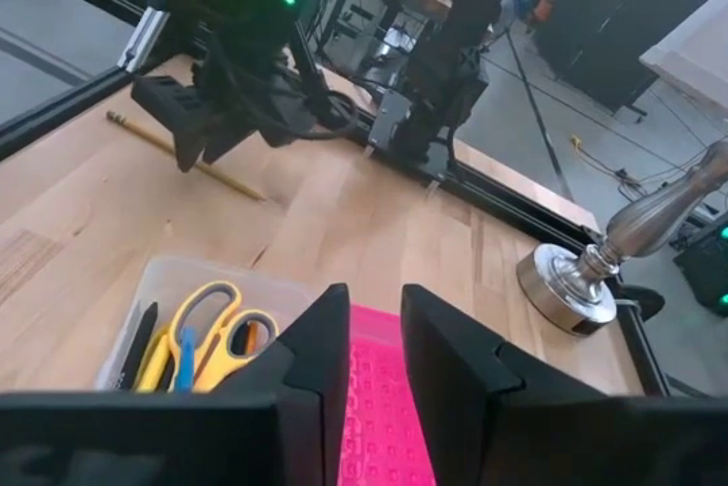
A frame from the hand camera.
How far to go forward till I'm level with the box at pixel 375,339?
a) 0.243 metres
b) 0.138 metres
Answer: a
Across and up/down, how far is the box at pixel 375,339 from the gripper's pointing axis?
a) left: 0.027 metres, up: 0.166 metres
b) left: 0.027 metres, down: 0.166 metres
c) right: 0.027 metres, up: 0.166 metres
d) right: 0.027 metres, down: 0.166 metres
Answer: d
